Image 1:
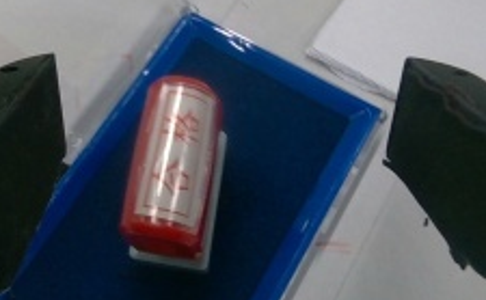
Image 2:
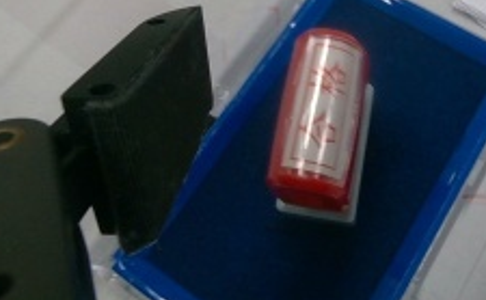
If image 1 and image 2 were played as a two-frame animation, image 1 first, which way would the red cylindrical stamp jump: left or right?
right
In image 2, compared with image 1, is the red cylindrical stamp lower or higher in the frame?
higher
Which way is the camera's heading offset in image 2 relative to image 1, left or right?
left
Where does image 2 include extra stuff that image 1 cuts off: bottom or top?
bottom
